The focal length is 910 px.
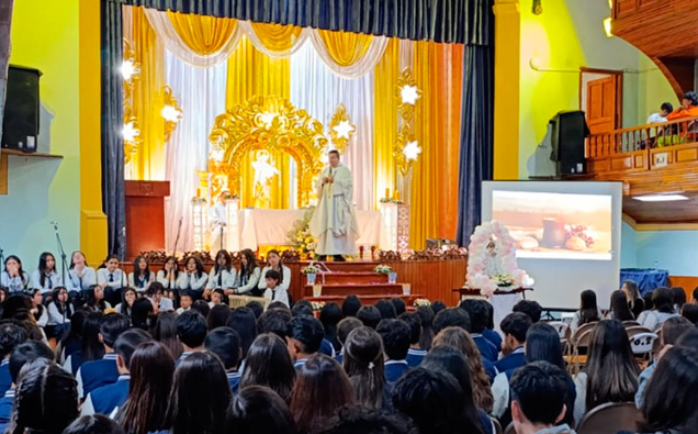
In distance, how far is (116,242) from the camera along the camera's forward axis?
13.8 metres

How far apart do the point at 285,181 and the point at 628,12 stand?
21.7 feet

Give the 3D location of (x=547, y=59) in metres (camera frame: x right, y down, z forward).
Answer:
(3.54, -2.80, 16.06)

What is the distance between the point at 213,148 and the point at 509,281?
6991 millimetres

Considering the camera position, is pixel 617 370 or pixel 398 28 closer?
pixel 617 370

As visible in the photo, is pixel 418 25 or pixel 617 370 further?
pixel 418 25

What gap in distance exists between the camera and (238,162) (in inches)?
645

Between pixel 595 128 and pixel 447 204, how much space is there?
3.12 meters

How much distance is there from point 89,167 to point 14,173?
0.99 metres

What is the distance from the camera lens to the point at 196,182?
16.2 meters

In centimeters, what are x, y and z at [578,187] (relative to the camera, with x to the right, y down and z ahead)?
(346, -45, 1340)

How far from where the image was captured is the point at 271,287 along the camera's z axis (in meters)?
11.5

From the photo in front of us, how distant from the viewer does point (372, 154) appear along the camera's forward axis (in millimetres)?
17200

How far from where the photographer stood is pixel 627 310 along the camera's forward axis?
25.8 ft

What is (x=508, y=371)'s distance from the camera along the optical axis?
4.78 m

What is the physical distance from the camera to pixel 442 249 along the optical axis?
46.1 feet

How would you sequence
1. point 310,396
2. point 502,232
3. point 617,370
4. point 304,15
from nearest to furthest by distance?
1. point 310,396
2. point 617,370
3. point 502,232
4. point 304,15

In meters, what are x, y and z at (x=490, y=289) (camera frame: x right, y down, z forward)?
(1.75, 0.90, 11.11)

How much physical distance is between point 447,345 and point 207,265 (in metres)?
8.60

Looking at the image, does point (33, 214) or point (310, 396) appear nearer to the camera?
point (310, 396)

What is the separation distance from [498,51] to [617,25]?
2188 millimetres

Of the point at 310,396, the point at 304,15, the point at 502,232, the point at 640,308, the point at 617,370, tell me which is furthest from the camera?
the point at 304,15

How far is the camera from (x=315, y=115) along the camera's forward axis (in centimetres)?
1700
